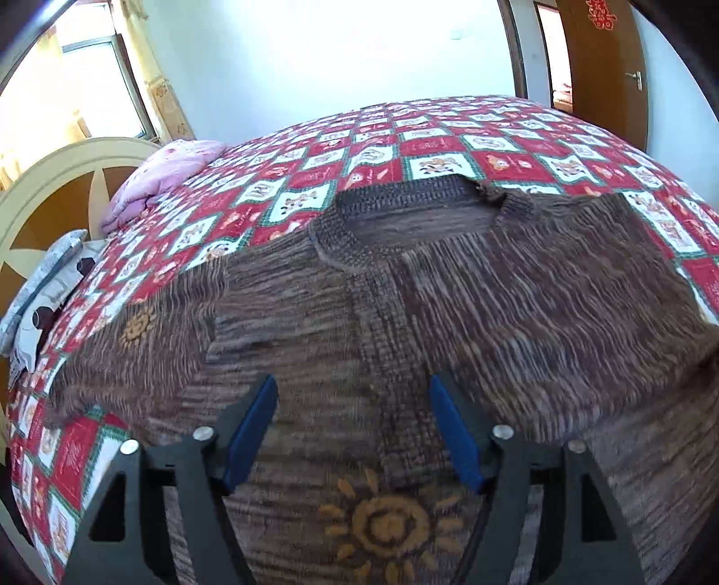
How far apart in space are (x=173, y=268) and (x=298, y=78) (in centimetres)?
198.7

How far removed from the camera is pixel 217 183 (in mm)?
596

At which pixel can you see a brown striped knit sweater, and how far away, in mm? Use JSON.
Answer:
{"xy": [449, 306], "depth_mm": 141}

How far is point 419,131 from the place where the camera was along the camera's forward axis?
439 mm

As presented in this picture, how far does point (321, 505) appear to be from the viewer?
9.4 centimetres

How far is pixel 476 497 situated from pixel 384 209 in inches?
8.75

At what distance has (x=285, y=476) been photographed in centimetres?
10.8

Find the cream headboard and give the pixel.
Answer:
(59, 179)

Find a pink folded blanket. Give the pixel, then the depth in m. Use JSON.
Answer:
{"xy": [166, 176], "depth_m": 0.801}

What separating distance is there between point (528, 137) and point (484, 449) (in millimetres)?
531

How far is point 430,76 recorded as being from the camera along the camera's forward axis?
1.43 metres

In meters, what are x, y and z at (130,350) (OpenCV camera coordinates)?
(-0.216, 0.043, 0.204)

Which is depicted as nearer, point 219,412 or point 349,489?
point 349,489

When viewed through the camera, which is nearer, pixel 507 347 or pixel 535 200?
pixel 507 347

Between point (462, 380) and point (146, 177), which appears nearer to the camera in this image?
point (462, 380)

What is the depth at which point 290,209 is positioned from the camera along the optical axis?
32.5 cm

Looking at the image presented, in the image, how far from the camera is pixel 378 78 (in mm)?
1474

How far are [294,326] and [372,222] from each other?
0.12m

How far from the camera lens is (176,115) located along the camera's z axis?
1.18 meters

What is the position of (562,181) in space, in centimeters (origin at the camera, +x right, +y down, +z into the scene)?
(25.2, -14.9, 22.9)
